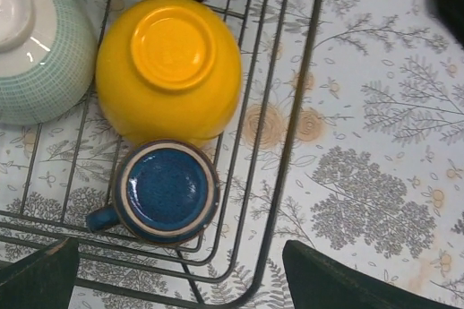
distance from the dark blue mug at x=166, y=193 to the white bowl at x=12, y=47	12.8 centimeters
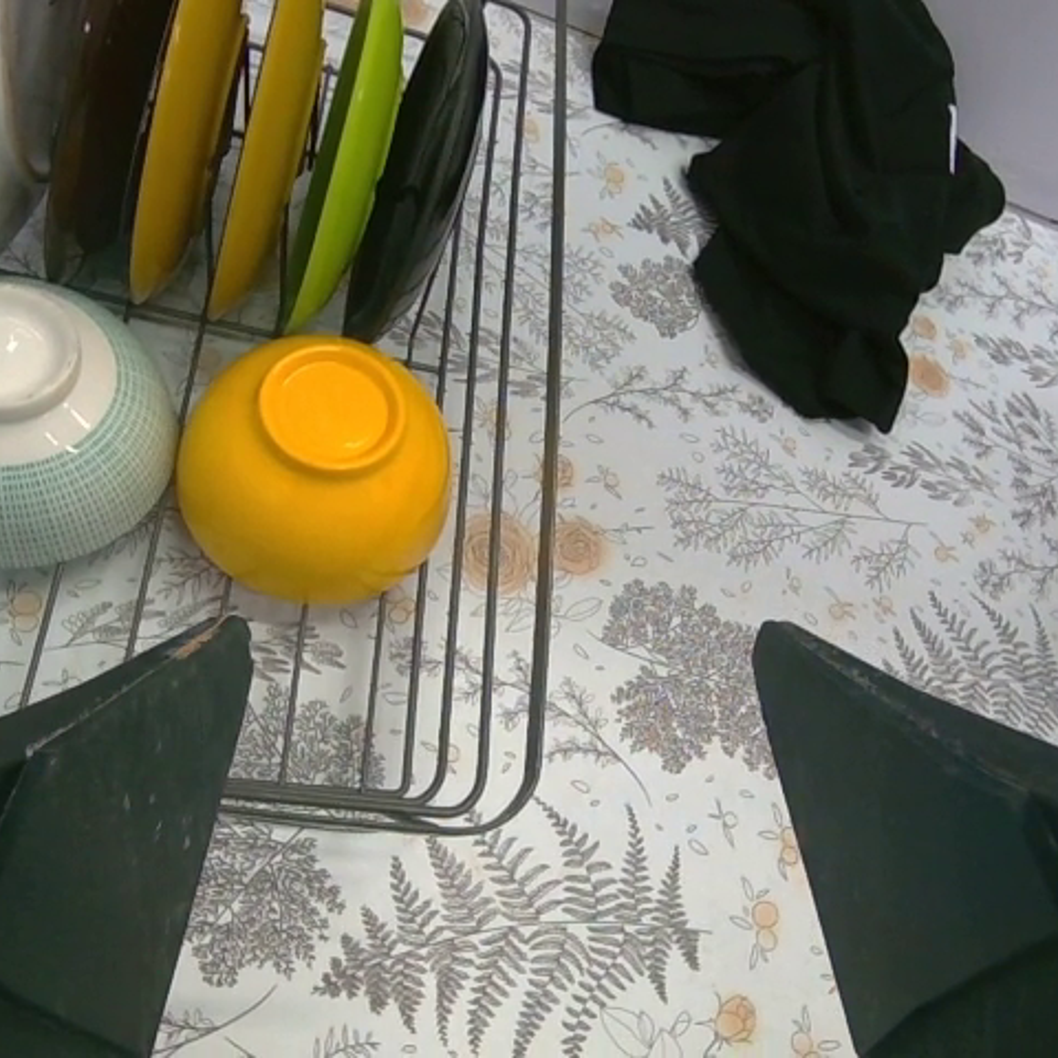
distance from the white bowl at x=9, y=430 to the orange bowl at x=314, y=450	9.7 centimeters
